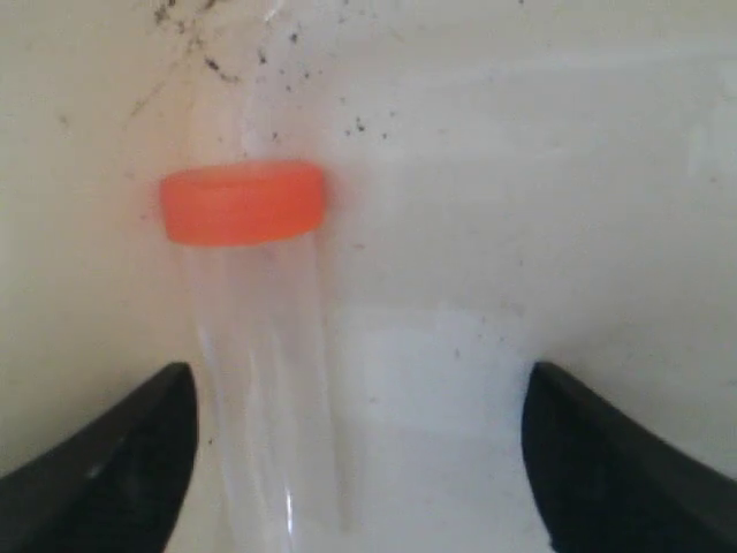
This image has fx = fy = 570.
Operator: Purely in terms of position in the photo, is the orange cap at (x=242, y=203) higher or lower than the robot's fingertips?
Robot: higher
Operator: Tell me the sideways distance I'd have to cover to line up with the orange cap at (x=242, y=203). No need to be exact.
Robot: left 2 cm
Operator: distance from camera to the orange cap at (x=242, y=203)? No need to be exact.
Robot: roughly 10 cm
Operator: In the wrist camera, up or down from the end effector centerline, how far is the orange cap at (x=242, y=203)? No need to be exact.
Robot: up 4 cm
